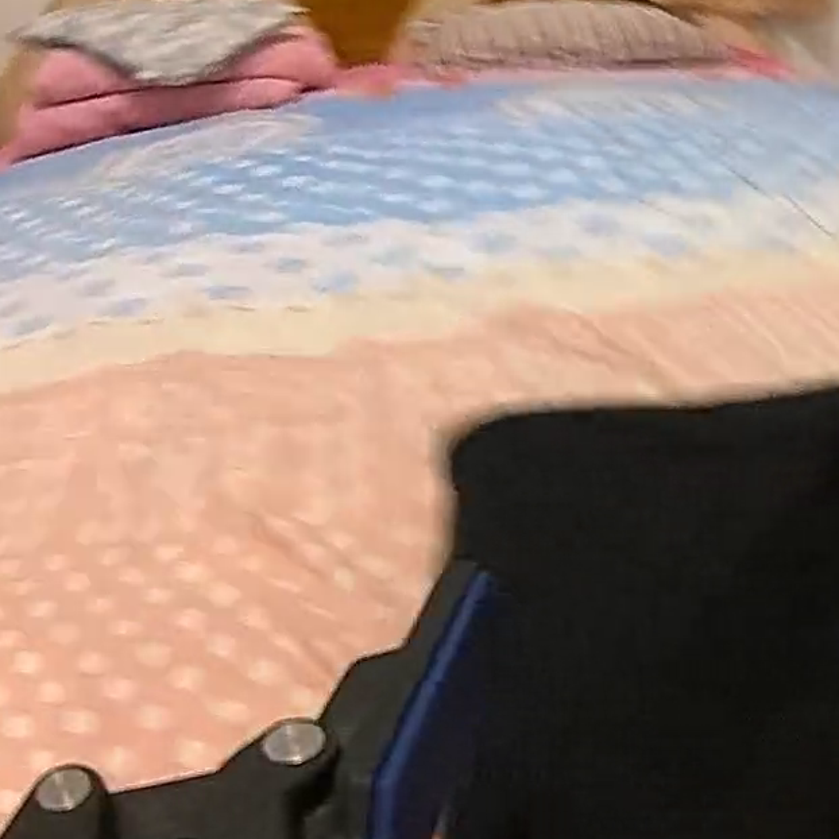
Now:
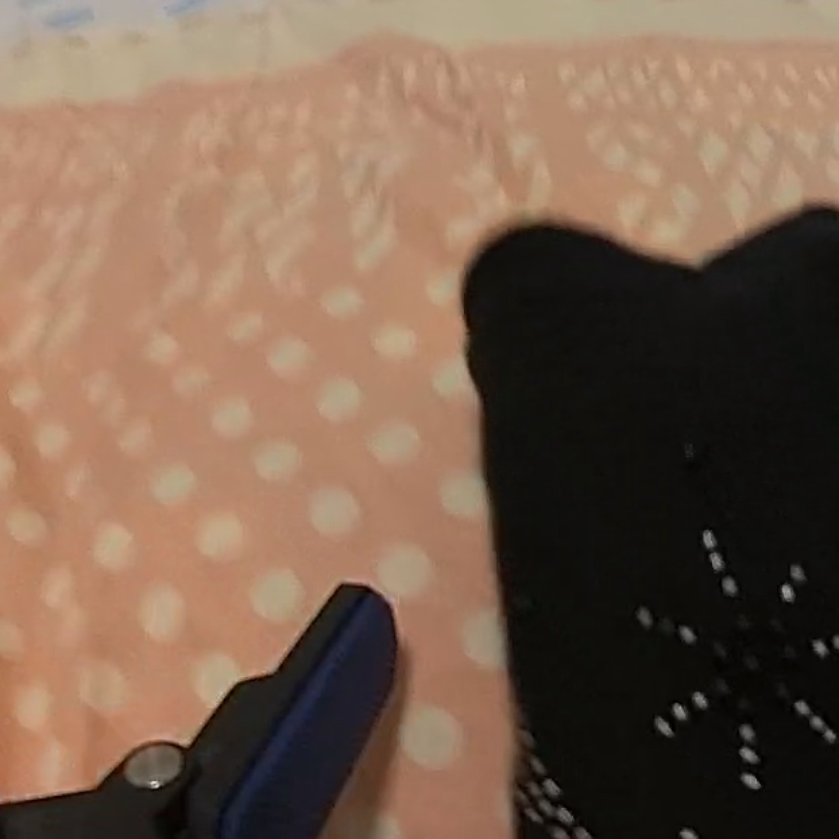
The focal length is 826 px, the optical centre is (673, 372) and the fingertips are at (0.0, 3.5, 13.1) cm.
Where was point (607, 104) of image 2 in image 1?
[708, 344]
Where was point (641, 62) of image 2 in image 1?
[716, 313]
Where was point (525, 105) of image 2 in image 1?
[654, 347]
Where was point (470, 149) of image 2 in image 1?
[633, 377]
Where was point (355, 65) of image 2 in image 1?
[509, 329]
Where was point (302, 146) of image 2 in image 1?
[499, 383]
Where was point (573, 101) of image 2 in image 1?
[686, 342]
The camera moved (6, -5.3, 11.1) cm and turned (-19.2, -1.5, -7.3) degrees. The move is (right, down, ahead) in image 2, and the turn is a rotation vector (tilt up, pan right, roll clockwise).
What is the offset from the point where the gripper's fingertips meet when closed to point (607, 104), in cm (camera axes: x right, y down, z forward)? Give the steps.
In image 1: (708, 344)
Lens distortion: small
Corrected for the turn = (708, 344) rotated by (19.2, 1.5, 7.3) degrees = (755, 60)
Disparity in x = 755 - 607 = 148 px
Pixels from centre = 755 - 673 = 82 px
Depth = (focal length × move right - pixels from centre × move ahead) / disparity = (826 × 6 - 82 × 11.1) / 148 = (4956 - 910.2) / 148 = 4045.8 / 148 = 27.3 cm
Right of the camera ≈ -2.3 cm
Down from the camera ≈ -9.3 cm
From the fingertips = (right, down, depth) - fingertips = (-2.3, -9.3, 27.3) - (0.0, 3.5, 13.1) = (-2.3, -12.8, 14.2) cm
Between the fingers? no
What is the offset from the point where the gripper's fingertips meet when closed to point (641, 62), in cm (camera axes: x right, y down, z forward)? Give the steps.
In image 1: (716, 313)
Lens distortion: small
Corrected for the turn = (716, 313) rotated by (19.2, 1.5, 7.3) degrees = (769, 25)
Disparity in x = 769 - 641 = 128 px
Pixels from centre = 769 - 673 = 96 px
Depth = (focal length × move right - pixels from centre × move ahead) / disparity = (826 × 6 - 96 × 11.1) / 128 = (4956 - 1065.6) / 128 = 3890.4 / 128 = 30.4 cm
Right of the camera ≈ -1.3 cm
Down from the camera ≈ -12.0 cm
From the fingertips = (right, down, depth) - fingertips = (-1.3, -12.0, 30.4) - (0.0, 3.5, 13.1) = (-1.3, -15.5, 17.3) cm
Between the fingers? no
